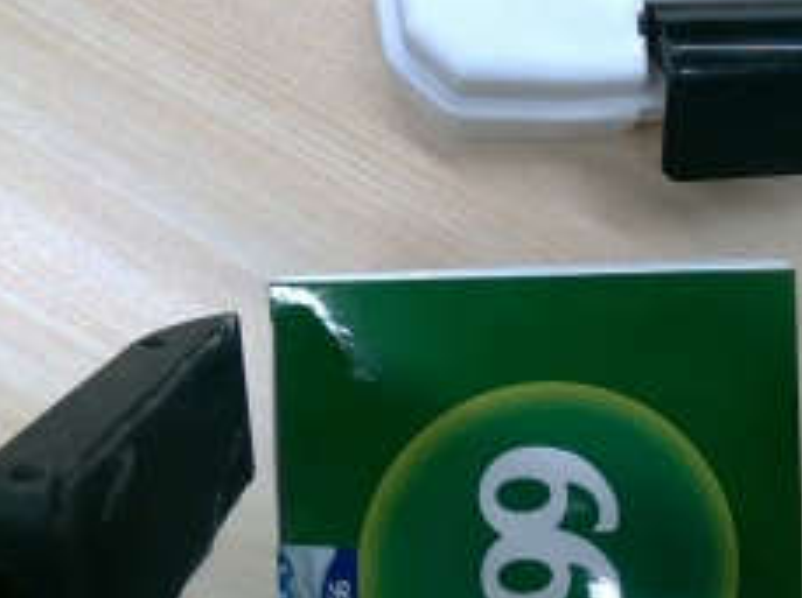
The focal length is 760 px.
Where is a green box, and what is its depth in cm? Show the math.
Position in the image: (541, 435)
Endpoints: (283, 500), (798, 486)
Size in the image = √((798 − 283)² + (500 − 486)²) = 515 px
True size ≈ 7.4 cm
Depth = focal length × true size ÷ size in the image = 760 × 7.4 ÷ 515 = 10.9 cm
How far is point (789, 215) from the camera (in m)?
0.19
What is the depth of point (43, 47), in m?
0.18
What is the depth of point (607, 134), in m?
0.18
